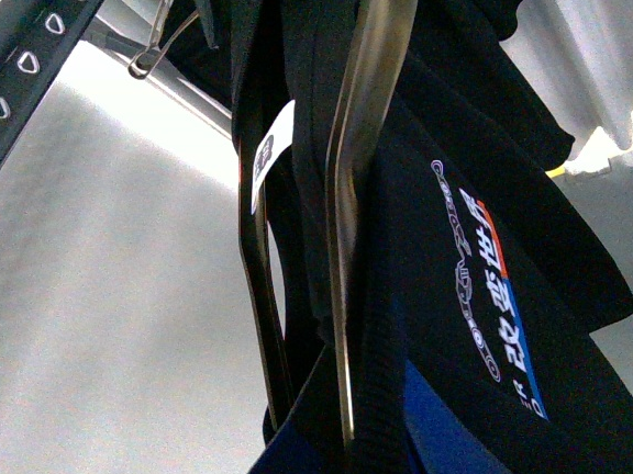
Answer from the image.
Prompt: Q: distance between the surface at (362, 206) and the rail at pixel (23, 59), in centimeters? A rough figure will do.
Response: 40

Prompt: Work out how far the rail at pixel (23, 59) is from the camera's viewpoint. I need it in centimeters. A rough figure will do.
Response: 36

Prompt: is the camera less than 8.6 centimetres away from the surface at (435, 442)
Response: yes

Prompt: Compute the depth of the surface at (362, 206) in camera coordinates. I need it in centimeters. A rough figure will do.
Response: 8

Prompt: the camera and the surface at (309, 387) more than 10 centimetres apart?
Response: no

Prompt: Can you tell how far the surface at (341, 106) is from the camera, in centimeters? A rough figure will do.
Response: 8

